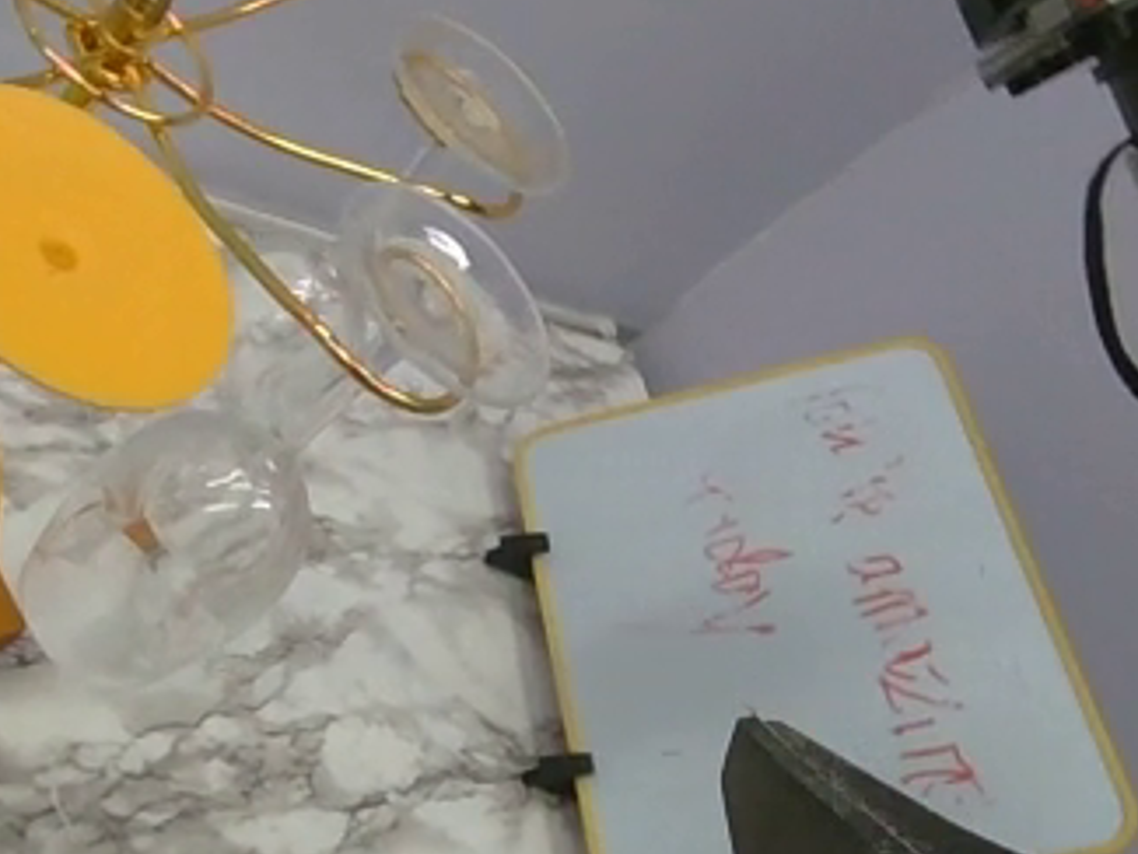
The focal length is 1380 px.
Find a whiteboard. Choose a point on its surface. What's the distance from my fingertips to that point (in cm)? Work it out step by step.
Where the fingertips would meet: pixel (317, 751), depth ≈ 14.9 cm
Whiteboard: pixel (782, 544), depth ≈ 82.9 cm
Ahead = object depth - fingertip depth = 82.9 - 14.9 = 68.0 cm
Right of the fingertips ≈ 25.0 cm
Down from the fingertips ≈ -3.9 cm
Straight-line distance = √(ahead² + right² + down²) = √(68.0² + 25.0² + (-3.9)²) = 72.6 cm
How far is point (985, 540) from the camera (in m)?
0.793
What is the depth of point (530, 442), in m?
0.916
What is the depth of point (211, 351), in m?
0.277
